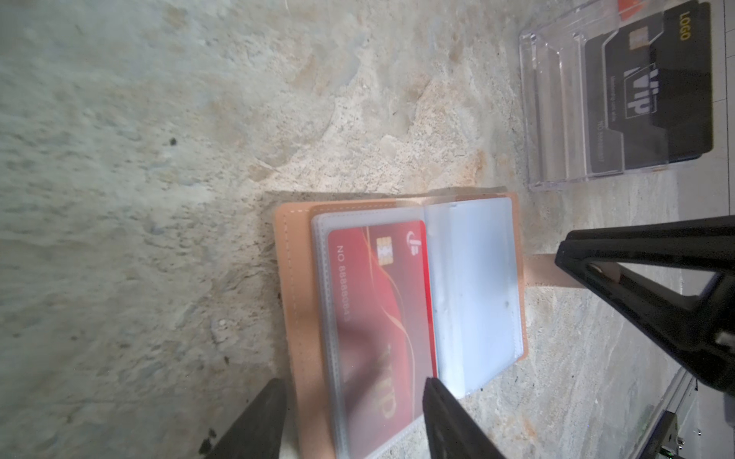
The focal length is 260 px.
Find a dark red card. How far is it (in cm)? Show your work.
Pixel: (379, 266)
Edges: (375, 225), (395, 434)
Size in the image = sqrt((395 - 375)^2 + (434 - 225)^2) = 210 px
Real size ≈ 8.1 cm
Depth = focal length * real size / size in the image = 260 * 8.1 / 210 = 10.0 cm
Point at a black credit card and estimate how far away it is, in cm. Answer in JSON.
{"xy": [647, 64], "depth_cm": 16.8}
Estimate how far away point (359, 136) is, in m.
0.113
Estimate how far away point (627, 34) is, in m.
0.170
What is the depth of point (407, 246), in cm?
11.3
